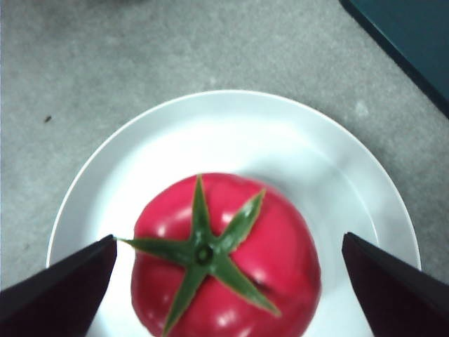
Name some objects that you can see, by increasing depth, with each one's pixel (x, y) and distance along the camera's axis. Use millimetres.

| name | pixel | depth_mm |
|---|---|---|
| dark green object | [204, 253] | 109 |
| red tomato | [278, 254] | 113 |
| white plate | [338, 186] | 172 |
| dark green object | [414, 34] | 184 |

